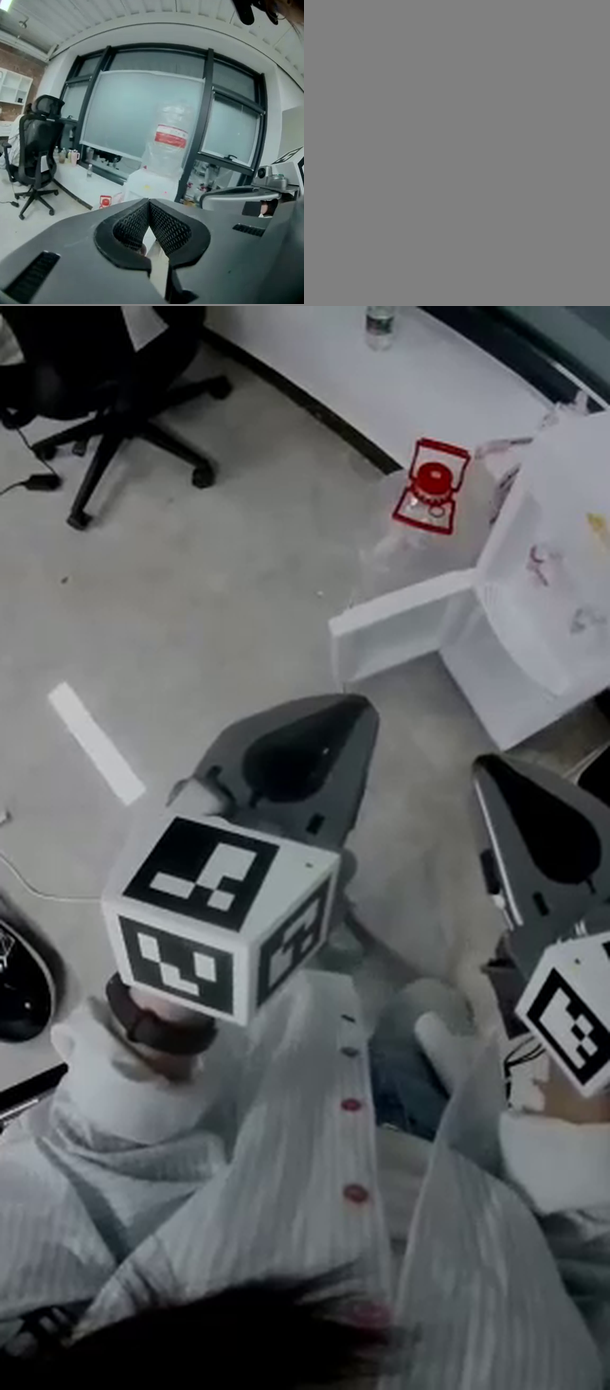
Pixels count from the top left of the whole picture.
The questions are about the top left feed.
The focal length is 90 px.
The range from the camera to the dispenser near (143, 181) is 528 mm.
The camera's distance to the spot at pixel (138, 67) comes out to 1140 mm.
Of the spot at pixel (222, 179) and the spot at pixel (76, 181), the shallower in depth is the spot at pixel (76, 181).
